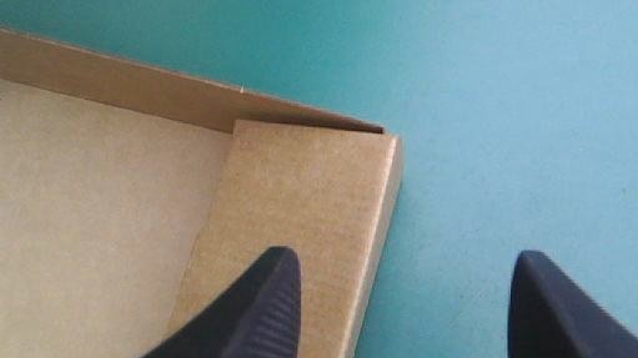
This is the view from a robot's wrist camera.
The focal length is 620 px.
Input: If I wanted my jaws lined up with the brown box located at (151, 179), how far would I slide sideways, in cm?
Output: 14.9 centimetres to the left to line up with the brown box located at (151, 179).
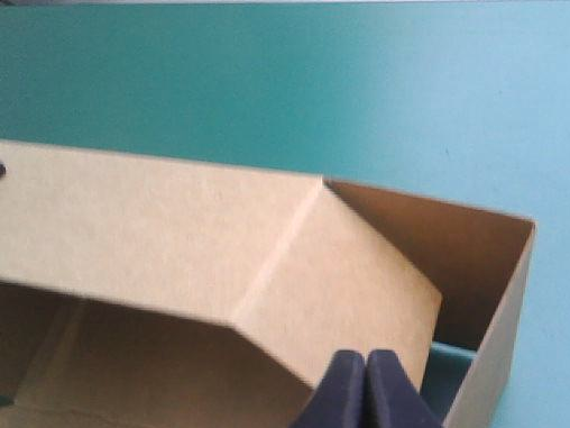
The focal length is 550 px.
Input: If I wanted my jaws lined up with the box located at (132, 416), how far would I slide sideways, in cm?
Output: 17.5 centimetres to the left to line up with the box located at (132, 416).
